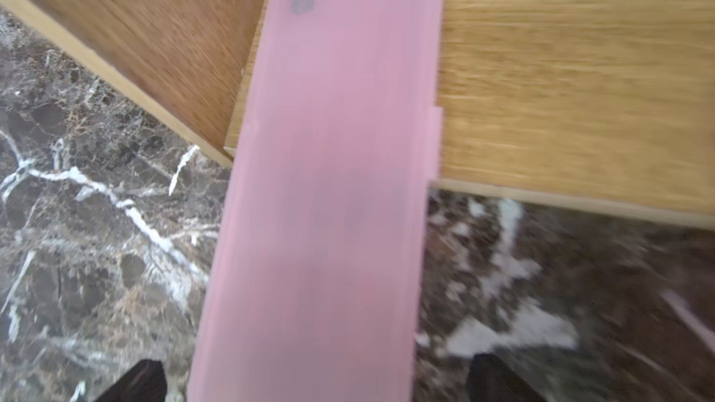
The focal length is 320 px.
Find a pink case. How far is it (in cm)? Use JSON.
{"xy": [299, 384], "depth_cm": 10.5}
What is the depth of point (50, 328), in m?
0.176
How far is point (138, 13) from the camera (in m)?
0.100
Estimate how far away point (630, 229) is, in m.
0.124
